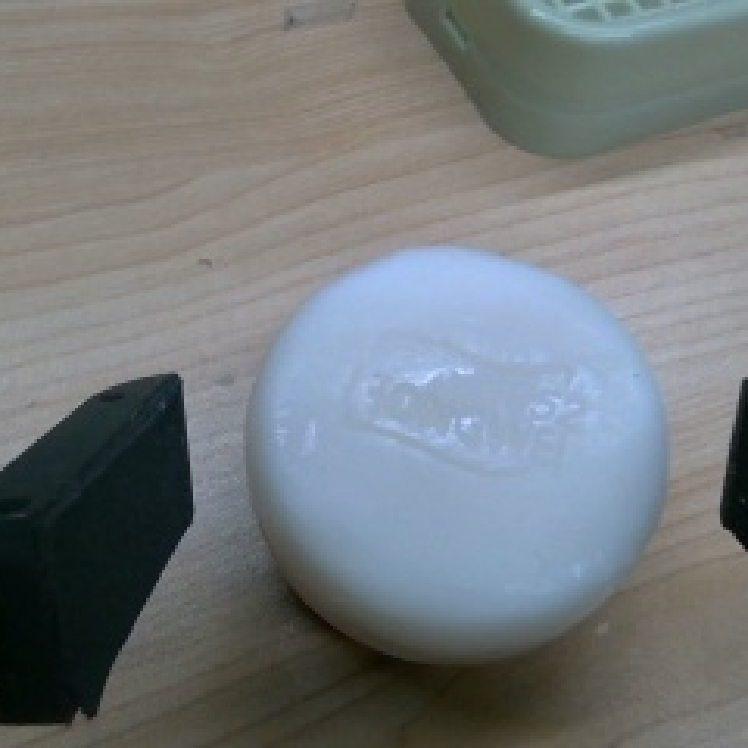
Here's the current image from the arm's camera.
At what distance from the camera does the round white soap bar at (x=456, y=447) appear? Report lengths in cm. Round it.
9
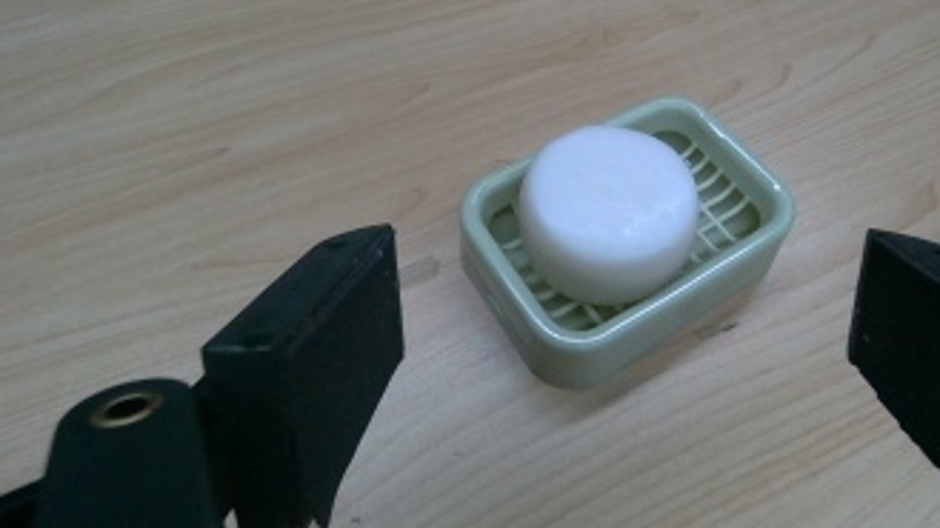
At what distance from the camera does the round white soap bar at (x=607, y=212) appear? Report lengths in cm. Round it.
21
